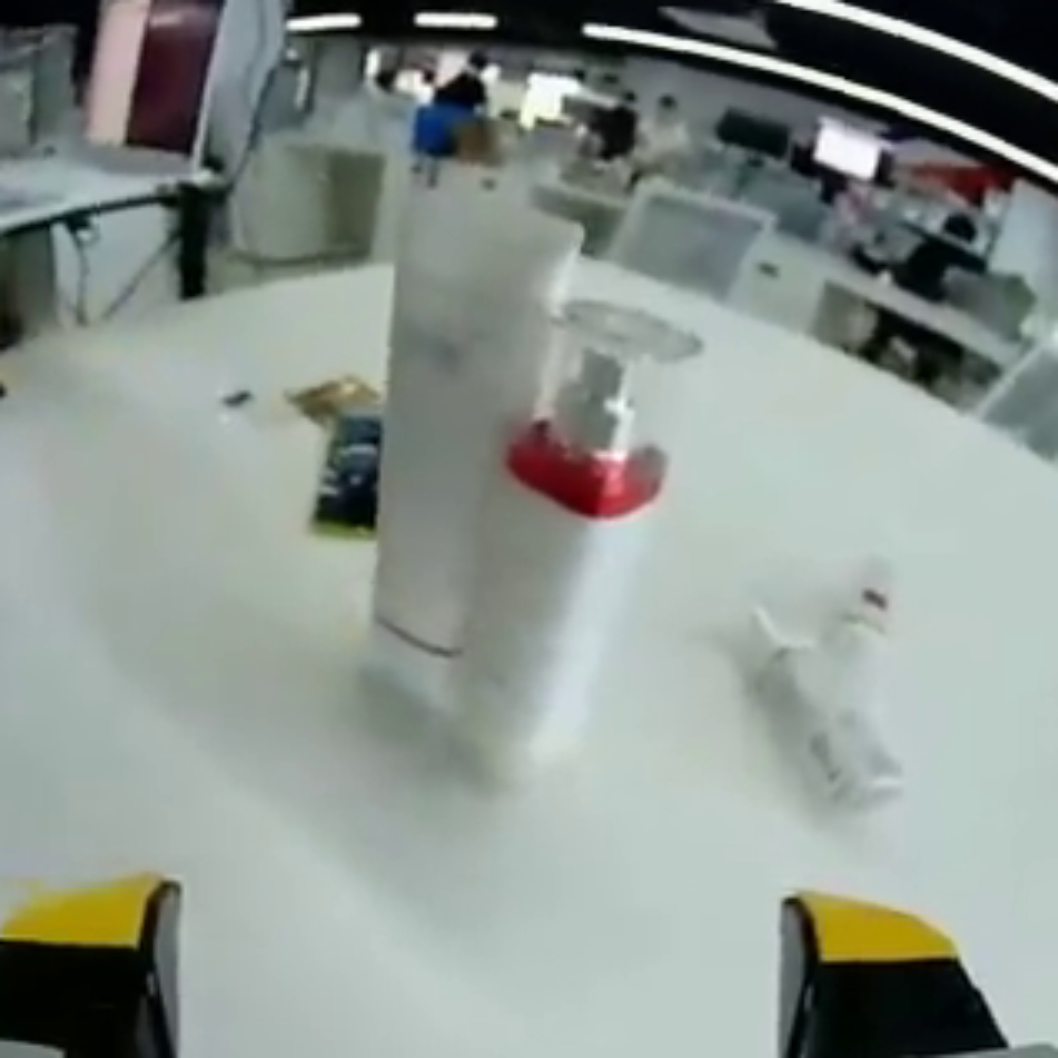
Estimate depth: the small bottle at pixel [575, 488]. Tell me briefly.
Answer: 18.3 centimetres or so.
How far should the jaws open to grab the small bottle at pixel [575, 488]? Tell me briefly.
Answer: About 4.8 centimetres, judging by the image.
